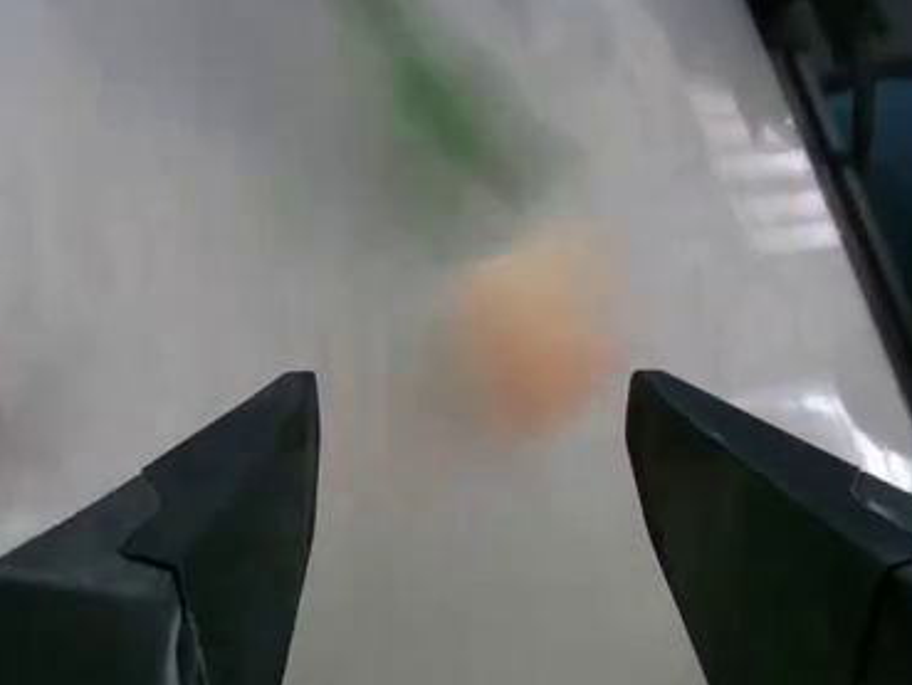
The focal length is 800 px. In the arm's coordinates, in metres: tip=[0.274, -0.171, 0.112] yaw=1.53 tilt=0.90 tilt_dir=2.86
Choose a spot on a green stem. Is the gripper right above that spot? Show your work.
Green stem: at (448, 100)
Going straight down, the gripper lands at: (320, 554)
Offset right in the image ≈ 0.033 m
Offset up in the image ≈ 0.145 m
Image right, in the arm's axes = (cos(yaw), sin(yaw)) = (cos(1.53), sin(1.53)) = (0.041, 0.999)
Image up, in the arm's axes = (-sin(yaw), cos(yaw)) = (-0.999, 0.041)
Move = offset right × image right + offset up × image up = 0.033 × (0.041, 0.999) + 0.145 × (-0.999, 0.041) = (-0.144, 0.039) m
Target = tip + move = (0.274, -0.171) + (-0.144, 0.039) = (0.130, -0.132) m
Distance to move = √((-0.144)² + 0.039²) = 0.149 m
Lined up (within 0.02 m)? 0.149 ≥ 0.02, so no
